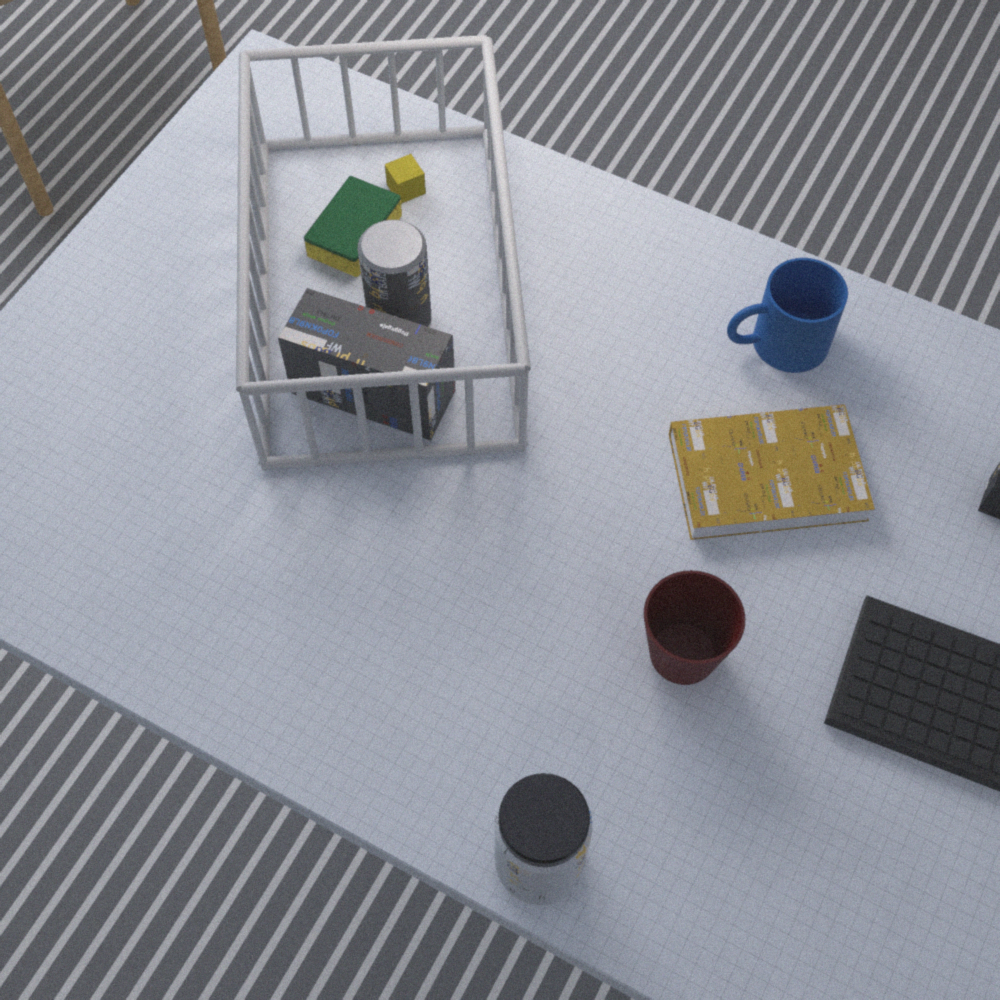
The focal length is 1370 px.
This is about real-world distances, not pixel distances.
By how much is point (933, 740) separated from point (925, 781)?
3.6cm

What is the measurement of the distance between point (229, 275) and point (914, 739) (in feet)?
2.700

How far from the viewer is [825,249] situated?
2.372m

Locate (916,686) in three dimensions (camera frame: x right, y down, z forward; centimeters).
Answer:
(36.6, 16.4, 120.3)

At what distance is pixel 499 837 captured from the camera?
104.0 cm

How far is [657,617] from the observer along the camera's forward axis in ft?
3.980

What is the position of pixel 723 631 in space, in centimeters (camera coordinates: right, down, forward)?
(19.7, 11.6, 120.6)

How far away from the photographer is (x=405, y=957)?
1.796m

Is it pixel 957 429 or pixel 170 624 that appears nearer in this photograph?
pixel 170 624

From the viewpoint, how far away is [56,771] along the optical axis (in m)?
1.918

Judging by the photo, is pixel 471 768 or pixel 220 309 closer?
pixel 471 768

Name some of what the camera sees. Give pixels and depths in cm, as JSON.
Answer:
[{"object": "sponge", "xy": [349, 223], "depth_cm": 143.4}, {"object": "jar", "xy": [542, 838], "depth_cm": 102.1}]

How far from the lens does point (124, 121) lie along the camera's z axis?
2517mm

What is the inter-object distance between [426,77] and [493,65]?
48.58 inches

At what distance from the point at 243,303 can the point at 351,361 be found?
11.1cm

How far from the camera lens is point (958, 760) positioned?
1.171m

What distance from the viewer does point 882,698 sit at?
47.03 inches

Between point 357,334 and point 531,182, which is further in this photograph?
point 531,182
